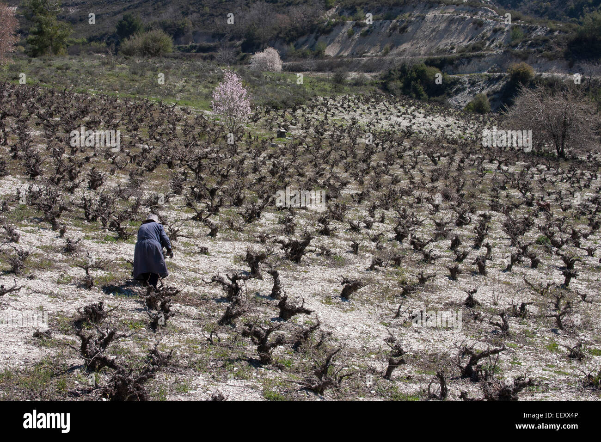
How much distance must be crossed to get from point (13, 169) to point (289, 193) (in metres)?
11.2

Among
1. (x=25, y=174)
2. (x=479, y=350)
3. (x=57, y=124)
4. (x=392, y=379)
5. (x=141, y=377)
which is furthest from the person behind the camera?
(x=57, y=124)

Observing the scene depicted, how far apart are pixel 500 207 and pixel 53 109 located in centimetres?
2582

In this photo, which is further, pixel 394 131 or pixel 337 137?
pixel 394 131

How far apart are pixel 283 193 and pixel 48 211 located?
1068 cm

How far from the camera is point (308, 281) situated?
1300 centimetres

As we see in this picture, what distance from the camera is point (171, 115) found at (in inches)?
1294

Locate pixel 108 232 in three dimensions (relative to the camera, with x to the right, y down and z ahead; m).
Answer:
(-5.53, 0.34, 13.48)

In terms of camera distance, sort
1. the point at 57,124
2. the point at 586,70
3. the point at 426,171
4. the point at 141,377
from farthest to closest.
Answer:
the point at 586,70 → the point at 426,171 → the point at 57,124 → the point at 141,377

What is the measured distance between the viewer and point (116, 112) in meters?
31.1

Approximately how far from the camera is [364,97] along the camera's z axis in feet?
187

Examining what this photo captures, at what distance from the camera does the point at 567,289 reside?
14.9m

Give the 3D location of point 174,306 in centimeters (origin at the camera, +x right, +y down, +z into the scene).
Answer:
(-263, 180, 983)

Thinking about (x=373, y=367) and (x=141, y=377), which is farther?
(x=373, y=367)

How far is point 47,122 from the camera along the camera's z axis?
2391 cm

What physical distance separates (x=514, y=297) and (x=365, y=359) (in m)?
6.91

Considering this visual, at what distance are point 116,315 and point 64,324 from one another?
0.93m

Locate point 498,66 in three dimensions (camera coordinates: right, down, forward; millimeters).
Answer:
(33142, -25855, 78562)

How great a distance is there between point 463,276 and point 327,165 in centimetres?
1501

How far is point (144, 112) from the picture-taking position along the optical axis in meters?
32.2

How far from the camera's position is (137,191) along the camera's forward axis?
1752cm

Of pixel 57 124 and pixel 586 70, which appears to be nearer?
pixel 57 124

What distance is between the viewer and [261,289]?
1185cm
